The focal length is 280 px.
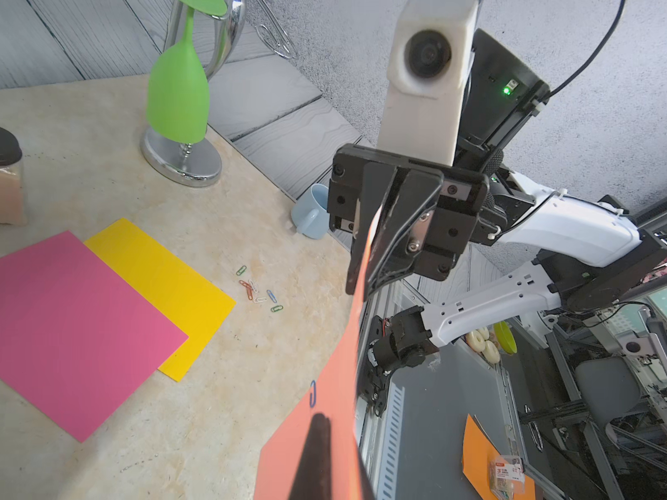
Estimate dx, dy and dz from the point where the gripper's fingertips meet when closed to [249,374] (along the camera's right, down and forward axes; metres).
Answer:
(-0.122, 0.120, 0.314)

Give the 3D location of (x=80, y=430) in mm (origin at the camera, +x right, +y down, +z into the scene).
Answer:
(-259, 172, 265)

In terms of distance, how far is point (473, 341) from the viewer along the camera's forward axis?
889 mm

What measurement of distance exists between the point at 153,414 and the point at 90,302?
5.96 inches

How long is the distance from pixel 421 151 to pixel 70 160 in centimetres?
52.0

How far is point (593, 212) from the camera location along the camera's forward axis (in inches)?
12.82

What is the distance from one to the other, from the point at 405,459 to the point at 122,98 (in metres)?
0.84

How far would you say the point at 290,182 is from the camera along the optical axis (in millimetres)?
788

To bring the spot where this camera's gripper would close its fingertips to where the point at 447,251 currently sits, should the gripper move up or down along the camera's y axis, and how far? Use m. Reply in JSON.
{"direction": "up", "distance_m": 0.054}

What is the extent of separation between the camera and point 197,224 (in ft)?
1.63

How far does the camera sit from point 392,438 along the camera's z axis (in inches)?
19.77

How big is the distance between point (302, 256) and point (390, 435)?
371 mm

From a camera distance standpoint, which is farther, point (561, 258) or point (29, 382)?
point (561, 258)

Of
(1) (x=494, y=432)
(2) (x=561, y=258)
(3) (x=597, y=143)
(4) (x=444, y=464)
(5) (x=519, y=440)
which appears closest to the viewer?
(2) (x=561, y=258)

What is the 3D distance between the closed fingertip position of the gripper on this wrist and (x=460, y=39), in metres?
0.15

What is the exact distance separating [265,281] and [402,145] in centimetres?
40.2

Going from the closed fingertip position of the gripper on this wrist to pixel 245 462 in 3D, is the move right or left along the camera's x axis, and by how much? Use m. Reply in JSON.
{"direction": "left", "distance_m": 0.110}

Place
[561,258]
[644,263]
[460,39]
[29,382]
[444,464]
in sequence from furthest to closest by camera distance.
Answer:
1. [444,464]
2. [561,258]
3. [644,263]
4. [29,382]
5. [460,39]

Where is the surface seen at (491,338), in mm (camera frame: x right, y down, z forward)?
(532, 281, 960)

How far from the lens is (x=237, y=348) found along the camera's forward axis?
0.41 meters

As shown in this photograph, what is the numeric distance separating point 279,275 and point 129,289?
0.25m

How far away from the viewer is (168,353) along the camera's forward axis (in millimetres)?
354

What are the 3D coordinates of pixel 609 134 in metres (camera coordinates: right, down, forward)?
(0.529, -0.208, 0.572)

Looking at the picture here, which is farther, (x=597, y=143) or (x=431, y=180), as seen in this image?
(x=597, y=143)

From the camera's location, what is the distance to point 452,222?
0.594 feet

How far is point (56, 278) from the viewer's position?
324 millimetres

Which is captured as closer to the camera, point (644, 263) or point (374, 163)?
point (374, 163)
